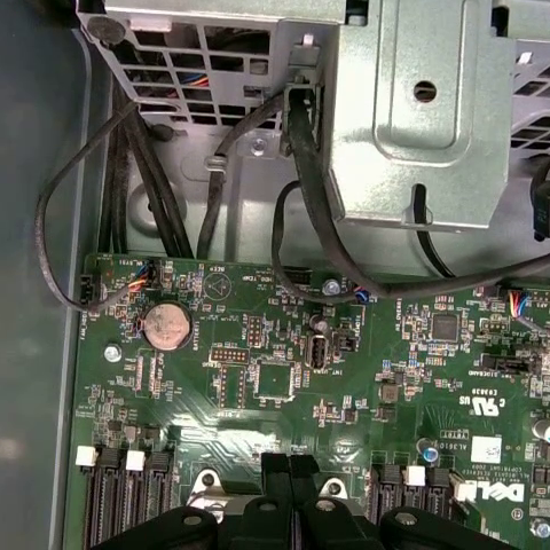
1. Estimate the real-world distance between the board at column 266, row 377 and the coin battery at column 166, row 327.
4.9 centimeters
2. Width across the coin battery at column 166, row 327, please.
2.1 centimeters
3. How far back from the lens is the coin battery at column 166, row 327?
19.5 centimeters
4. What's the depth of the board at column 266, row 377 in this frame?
20.1 centimeters
